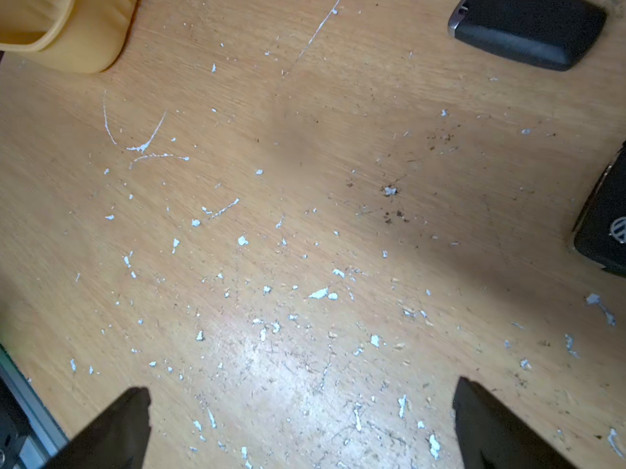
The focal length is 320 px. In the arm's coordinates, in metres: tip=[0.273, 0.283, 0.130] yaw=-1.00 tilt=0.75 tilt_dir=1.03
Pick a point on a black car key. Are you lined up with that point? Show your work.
Black car key: pixel (515, 17)
Spot straight below the gripper: (370, 339)
Gap right in the image ≈ 0.093 m
Gap up in the image ≈ 0.173 m
Image right, in the arm's axes = (cos(yaw), sin(yaw)) = (cos(-1.00), sin(-1.00)) = (0.540, -0.841)
Image up, in the arm's axes = (-sin(yaw), cos(yaw)) = (0.841, 0.540)
Move = gap right · image right + gap up · image up = 0.093 · (0.540, -0.841) + 0.173 · (0.841, 0.540) = (0.196, 0.015) m
New position = tip + move = (0.273, 0.283) + (0.196, 0.015) = (0.469, 0.298) m
Distance to move = √(0.196² + 0.015²) = 0.197 m
Lined up (within 0.02 m)? 0.197 ≥ 0.02, so no
